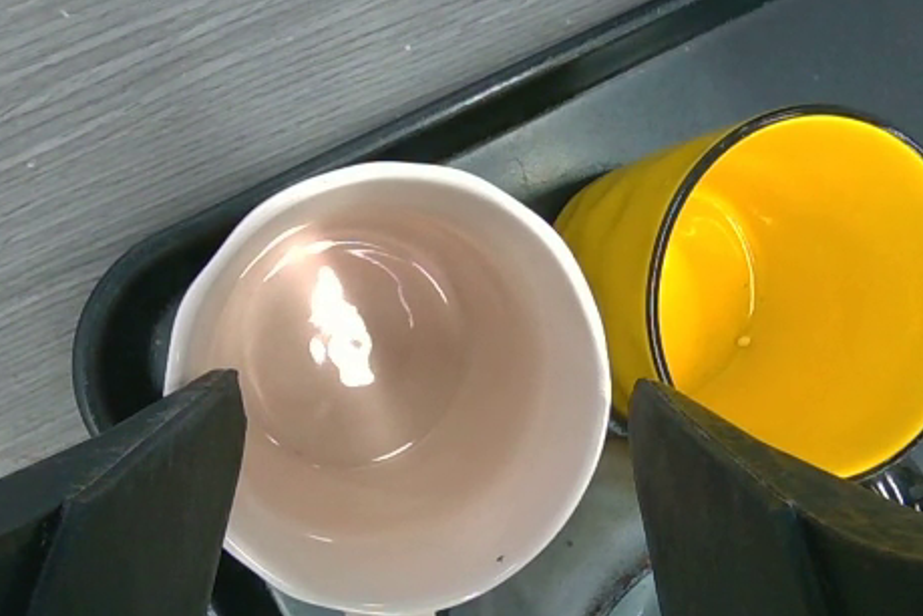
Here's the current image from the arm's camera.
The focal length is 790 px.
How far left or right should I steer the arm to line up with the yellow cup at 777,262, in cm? 10.7cm right.
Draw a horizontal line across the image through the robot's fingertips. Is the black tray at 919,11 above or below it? Above.
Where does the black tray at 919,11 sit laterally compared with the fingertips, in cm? 17.3cm right.
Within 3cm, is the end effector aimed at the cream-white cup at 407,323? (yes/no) No.
